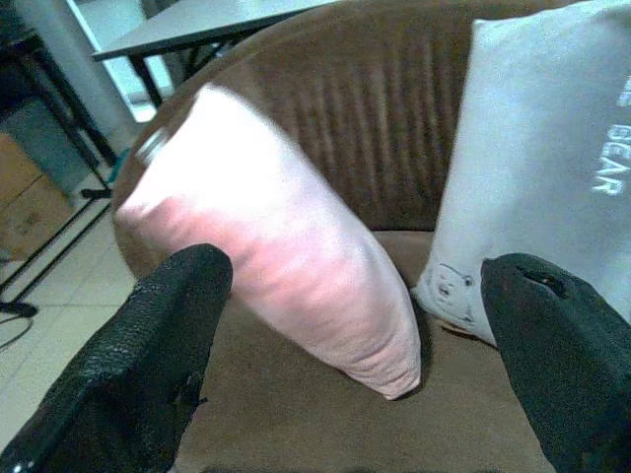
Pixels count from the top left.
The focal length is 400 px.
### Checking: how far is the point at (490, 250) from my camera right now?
Looks like 17.9 inches.

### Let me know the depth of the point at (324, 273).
16.8 inches or so.

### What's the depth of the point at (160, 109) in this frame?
I'd estimate 27.3 inches.

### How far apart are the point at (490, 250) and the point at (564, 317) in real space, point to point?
Straight line: 16.2 inches.

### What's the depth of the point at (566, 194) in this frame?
I'd say 15.8 inches.

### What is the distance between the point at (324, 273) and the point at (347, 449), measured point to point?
Roughly 8.7 inches in a straight line.

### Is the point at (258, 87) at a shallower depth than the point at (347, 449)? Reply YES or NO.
NO.

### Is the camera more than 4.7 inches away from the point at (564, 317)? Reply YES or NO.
NO.

